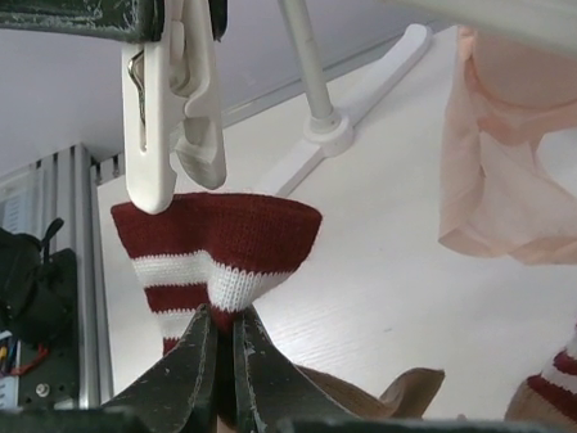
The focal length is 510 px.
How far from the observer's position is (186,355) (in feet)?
0.32

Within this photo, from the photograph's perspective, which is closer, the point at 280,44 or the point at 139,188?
the point at 139,188

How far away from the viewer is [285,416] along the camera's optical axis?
0.07 m

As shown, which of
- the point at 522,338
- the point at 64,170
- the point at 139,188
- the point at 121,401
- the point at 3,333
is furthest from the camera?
the point at 64,170

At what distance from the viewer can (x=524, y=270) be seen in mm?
457

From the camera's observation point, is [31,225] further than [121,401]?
Yes

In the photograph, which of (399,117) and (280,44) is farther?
(280,44)

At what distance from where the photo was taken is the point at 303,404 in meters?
0.08

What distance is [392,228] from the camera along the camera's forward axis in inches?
20.39

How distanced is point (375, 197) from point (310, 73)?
14.5 centimetres

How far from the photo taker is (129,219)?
0.459 ft

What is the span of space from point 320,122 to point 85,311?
34.1 centimetres

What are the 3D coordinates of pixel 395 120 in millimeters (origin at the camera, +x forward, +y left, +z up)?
(604, -122, 111)

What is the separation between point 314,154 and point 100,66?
1.071ft

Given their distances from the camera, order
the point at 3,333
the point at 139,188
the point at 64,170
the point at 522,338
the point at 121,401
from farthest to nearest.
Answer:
the point at 64,170 → the point at 3,333 → the point at 522,338 → the point at 139,188 → the point at 121,401

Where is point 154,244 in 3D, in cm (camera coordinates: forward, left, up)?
(14.0, 3.8, -0.8)

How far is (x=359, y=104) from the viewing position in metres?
0.62

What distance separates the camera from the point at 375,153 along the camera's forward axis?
58.3 cm

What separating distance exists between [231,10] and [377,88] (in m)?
0.22

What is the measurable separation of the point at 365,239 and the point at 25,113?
1.674 feet

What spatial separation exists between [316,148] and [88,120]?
1.185ft

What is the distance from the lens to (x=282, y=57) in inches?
29.31

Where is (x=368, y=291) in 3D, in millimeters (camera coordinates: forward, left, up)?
(483, -75, -71)
